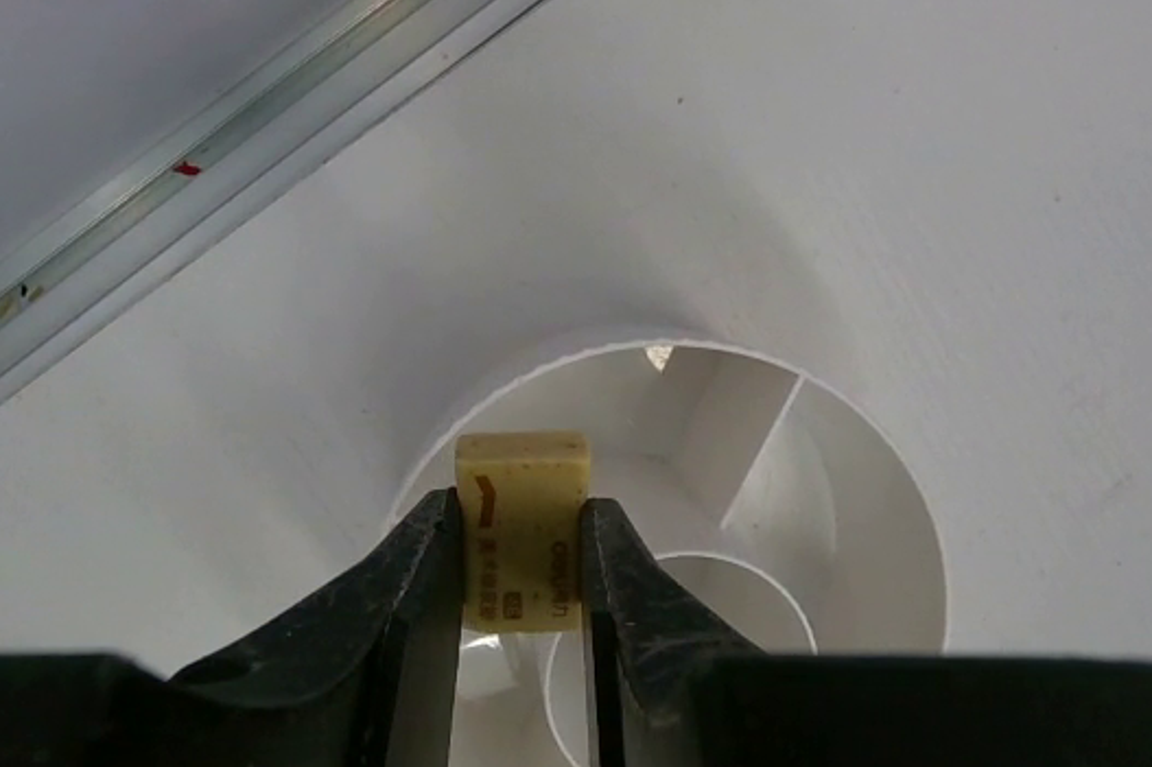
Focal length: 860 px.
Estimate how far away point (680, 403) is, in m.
0.28
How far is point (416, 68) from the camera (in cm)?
28.0
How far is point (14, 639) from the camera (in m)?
0.30
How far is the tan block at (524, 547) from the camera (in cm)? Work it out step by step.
Actual size ≈ 3.3 cm
Edges: (521, 434), (527, 633)
Size in pixels = sqrt((527 - 521)^2 + (633 - 434)^2) = 199 px
Depth = focal length * actual size / size in pixels = 860 * 3.3 / 199 = 14.3 cm
